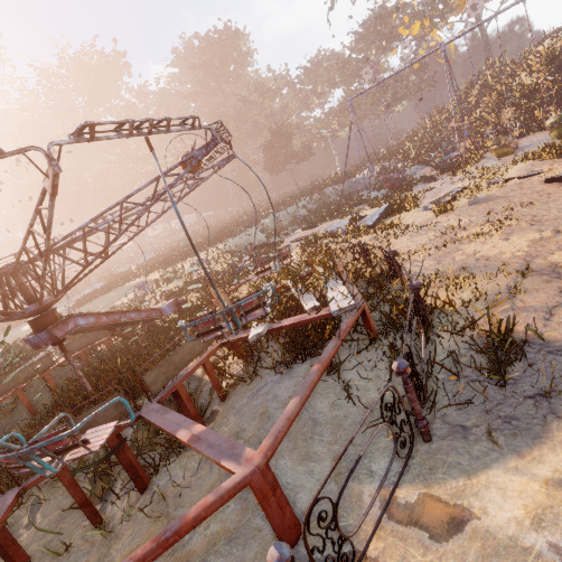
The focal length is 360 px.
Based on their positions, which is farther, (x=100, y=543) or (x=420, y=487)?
(x=100, y=543)

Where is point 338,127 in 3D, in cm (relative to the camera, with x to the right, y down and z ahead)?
(1017, -2711, 6344)

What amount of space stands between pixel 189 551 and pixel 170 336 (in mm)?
6591

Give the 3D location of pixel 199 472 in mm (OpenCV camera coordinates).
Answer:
(-1143, 2707, 5023)

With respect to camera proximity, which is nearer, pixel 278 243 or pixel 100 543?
pixel 100 543

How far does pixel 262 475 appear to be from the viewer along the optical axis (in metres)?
3.12

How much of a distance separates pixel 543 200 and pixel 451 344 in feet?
23.7

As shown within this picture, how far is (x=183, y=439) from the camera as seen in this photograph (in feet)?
13.1

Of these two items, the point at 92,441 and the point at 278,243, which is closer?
the point at 92,441

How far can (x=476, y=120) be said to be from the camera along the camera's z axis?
27066mm

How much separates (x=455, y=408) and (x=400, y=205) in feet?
43.4

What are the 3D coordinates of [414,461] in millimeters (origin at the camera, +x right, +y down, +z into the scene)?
(1355, 1834, 3602)

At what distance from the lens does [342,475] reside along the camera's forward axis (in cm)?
379

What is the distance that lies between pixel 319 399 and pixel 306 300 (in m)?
1.96

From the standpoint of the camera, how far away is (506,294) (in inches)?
209

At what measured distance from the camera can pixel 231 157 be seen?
7816 millimetres

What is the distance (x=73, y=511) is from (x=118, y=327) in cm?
456

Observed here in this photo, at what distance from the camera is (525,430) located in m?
3.34

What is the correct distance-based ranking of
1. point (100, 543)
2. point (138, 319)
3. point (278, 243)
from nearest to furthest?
point (100, 543), point (138, 319), point (278, 243)

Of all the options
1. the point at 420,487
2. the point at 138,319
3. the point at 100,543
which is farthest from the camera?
the point at 138,319

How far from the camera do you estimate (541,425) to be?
3292 millimetres

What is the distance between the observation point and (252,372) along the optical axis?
6.12 metres

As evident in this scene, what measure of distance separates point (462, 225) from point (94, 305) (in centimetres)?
2144
